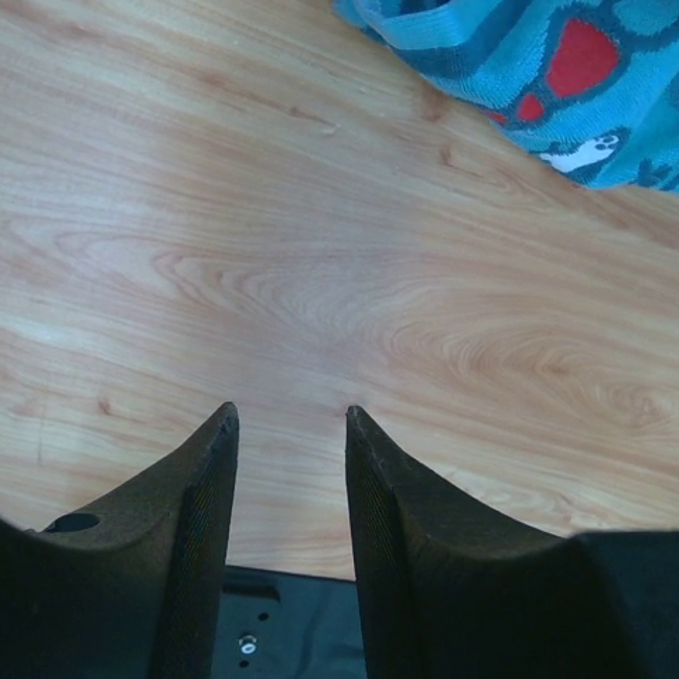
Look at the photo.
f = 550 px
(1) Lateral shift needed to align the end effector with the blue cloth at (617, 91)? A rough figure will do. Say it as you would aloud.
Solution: right: thirteen centimetres
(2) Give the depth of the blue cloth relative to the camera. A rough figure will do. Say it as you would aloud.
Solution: twenty-one centimetres
